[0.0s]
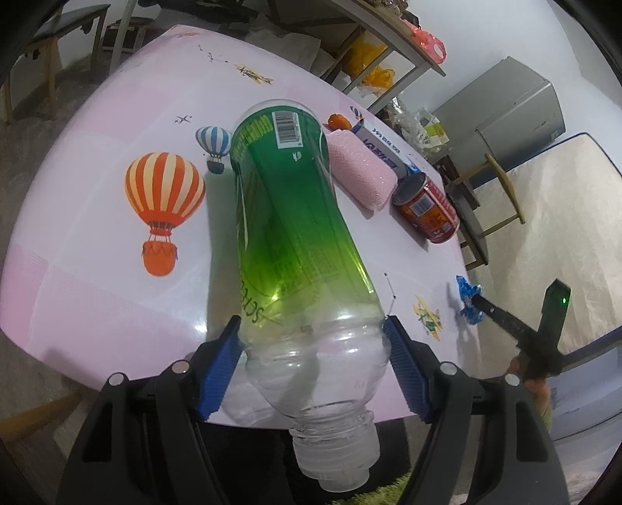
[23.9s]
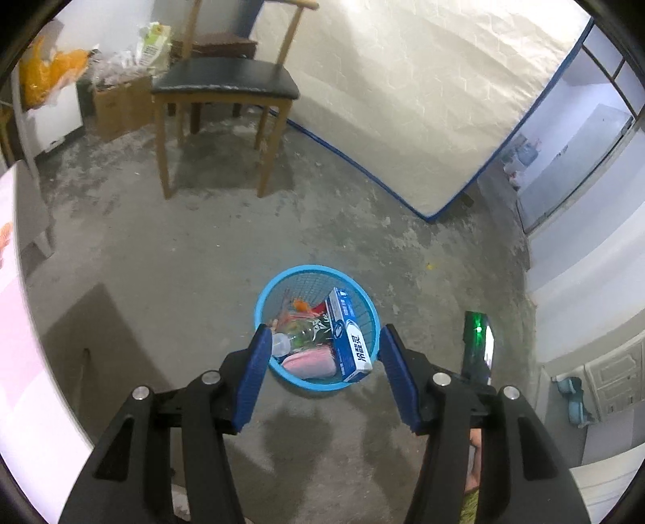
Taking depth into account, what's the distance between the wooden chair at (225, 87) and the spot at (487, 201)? 83.3 in.
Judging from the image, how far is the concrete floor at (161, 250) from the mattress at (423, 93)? 43.9 in.
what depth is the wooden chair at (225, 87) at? 17.7 in.
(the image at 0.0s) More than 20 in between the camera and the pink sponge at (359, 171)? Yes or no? No.
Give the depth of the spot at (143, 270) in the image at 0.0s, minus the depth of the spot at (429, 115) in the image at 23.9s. -27.6 in.
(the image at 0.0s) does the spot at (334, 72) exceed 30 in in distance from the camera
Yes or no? Yes.
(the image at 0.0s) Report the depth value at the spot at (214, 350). 3.4 in.
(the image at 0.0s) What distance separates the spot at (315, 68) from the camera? 39.7 in.
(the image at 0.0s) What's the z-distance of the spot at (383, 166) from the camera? 10.8 in.
